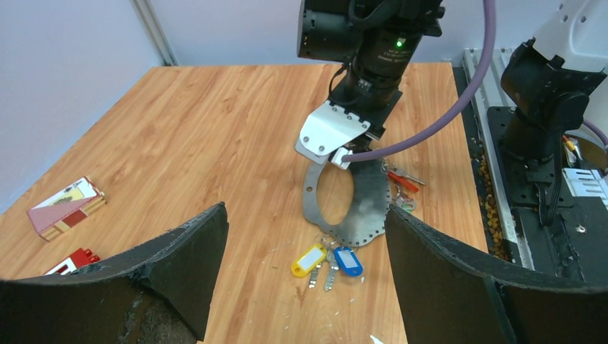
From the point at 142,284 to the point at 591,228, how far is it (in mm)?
454

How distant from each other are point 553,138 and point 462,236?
17.5 centimetres

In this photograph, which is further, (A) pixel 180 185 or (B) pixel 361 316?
(A) pixel 180 185

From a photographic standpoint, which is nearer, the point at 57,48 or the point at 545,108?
the point at 545,108

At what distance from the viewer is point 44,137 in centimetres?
54.8

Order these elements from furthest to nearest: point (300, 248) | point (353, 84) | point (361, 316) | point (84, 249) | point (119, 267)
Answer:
point (84, 249)
point (300, 248)
point (353, 84)
point (361, 316)
point (119, 267)

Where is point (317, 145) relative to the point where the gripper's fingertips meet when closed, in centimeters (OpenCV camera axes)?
(1.0, -4.9, 18.6)

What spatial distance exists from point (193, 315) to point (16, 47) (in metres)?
0.639

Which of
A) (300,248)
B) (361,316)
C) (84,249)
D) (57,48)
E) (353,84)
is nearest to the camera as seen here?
(361,316)

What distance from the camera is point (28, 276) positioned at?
15.82 inches

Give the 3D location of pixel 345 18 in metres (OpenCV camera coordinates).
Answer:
(0.032, -0.141, 0.277)

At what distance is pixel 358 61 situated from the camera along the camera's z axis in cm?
32.2

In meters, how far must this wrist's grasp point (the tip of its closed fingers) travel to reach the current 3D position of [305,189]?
0.289

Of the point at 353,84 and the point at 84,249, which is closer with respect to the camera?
the point at 353,84

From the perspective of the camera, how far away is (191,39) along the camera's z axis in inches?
30.37

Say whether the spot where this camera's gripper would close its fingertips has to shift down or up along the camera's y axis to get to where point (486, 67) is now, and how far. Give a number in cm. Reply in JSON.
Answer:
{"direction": "up", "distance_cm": 9.1}

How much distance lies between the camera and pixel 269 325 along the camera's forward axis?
325 millimetres

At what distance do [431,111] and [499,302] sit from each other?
513 millimetres

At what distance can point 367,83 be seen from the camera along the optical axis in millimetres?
328

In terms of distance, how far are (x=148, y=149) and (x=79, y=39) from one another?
0.274m

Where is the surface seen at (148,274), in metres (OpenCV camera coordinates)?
(-0.039, 0.024, 0.074)

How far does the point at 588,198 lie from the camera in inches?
14.76

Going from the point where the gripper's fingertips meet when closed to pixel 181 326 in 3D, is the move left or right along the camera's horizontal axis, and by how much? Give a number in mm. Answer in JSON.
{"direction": "left", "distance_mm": 38}

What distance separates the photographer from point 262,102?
0.607m

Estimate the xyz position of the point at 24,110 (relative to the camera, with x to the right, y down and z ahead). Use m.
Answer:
(-0.479, -0.108, 0.515)

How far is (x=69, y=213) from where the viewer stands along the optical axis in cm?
44.2

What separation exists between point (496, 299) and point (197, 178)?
47.5 cm
